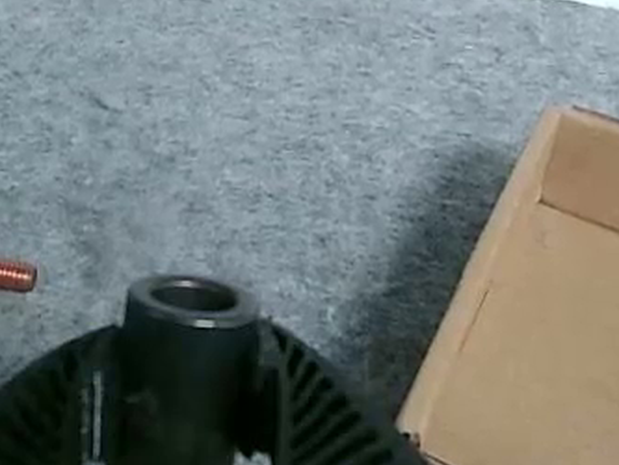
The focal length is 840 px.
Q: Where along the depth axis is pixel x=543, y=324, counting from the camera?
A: 27.8 cm
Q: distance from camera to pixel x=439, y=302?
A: 27.9 cm
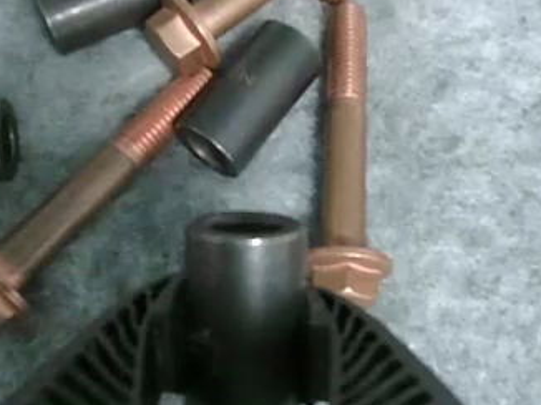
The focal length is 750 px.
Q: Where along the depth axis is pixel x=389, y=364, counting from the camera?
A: 10.5 cm
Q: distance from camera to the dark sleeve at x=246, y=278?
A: 11.4 cm
